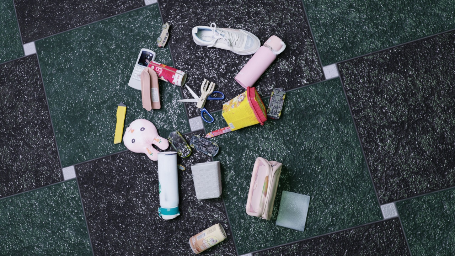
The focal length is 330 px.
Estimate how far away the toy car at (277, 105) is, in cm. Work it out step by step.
Opposite edges: (280, 88), (272, 118)
True span parallel to the image plane ≈ 10.9 cm
Span in pixels = √((280 - 272)² + (118 - 88)²) = 31 px
Depth = focal length × true span / span in pixels = 330 × 10.9 / 31 = 116.0 cm
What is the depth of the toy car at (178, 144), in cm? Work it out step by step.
Opposite edges: (170, 132), (188, 156)
True span parallel to the image plane ≈ 10.3 cm
Span in pixels = √((188 - 170)² + (156 - 132)²) = 30 px
Depth = focal length × true span / span in pixels = 330 × 10.3 / 30 = 113.3 cm
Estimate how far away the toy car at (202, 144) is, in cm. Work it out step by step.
Opposite edges: (190, 139), (218, 152)
True span parallel to the image plane ≈ 10.7 cm
Span in pixels = √((218 - 190)² + (152 - 139)²) = 31 px
Depth = focal length × true span / span in pixels = 330 × 10.7 / 31 = 113.9 cm
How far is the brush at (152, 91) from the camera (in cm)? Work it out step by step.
Opposite edges: (147, 66), (151, 109)
True span parallel to the image plane ≈ 14.6 cm
Span in pixels = √((151 - 147)² + (109 - 66)²) = 43 px
Depth = focal length × true span / span in pixels = 330 × 14.6 / 43 = 112.0 cm
